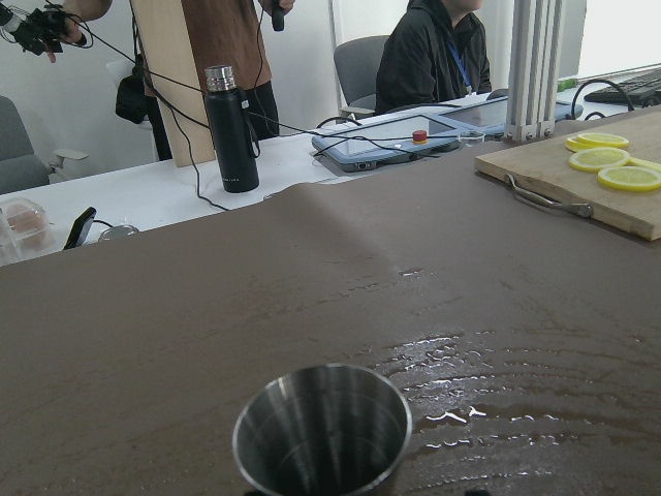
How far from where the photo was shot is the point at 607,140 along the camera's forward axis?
0.57m

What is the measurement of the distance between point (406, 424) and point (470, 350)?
192 millimetres

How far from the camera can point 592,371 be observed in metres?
0.29

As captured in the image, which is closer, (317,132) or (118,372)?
(118,372)

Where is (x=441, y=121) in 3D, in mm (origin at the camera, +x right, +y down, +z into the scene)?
(255, -298, 1108)

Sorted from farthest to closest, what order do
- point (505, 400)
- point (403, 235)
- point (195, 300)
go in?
point (403, 235)
point (195, 300)
point (505, 400)

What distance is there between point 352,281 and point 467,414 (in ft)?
0.53

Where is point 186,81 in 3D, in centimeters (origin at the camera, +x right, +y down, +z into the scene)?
(-31.4, -36.8, 104.3)

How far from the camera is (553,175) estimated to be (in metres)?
0.52

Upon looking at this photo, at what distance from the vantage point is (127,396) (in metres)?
0.31

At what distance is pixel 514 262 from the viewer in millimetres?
404

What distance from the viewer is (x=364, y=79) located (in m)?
2.24

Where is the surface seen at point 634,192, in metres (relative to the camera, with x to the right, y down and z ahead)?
(0.291, -0.056, 0.460)

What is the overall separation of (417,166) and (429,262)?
251 mm

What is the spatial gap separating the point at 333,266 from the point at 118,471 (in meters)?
0.23

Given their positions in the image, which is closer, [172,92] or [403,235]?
[403,235]

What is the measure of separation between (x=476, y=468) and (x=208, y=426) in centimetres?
15.1

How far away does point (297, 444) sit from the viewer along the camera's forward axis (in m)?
0.16

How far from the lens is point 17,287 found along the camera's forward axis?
0.46 meters

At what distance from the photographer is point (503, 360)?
11.99 inches

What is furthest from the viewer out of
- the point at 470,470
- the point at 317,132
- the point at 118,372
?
the point at 317,132

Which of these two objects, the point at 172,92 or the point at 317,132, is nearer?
the point at 172,92

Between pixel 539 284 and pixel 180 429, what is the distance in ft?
0.91
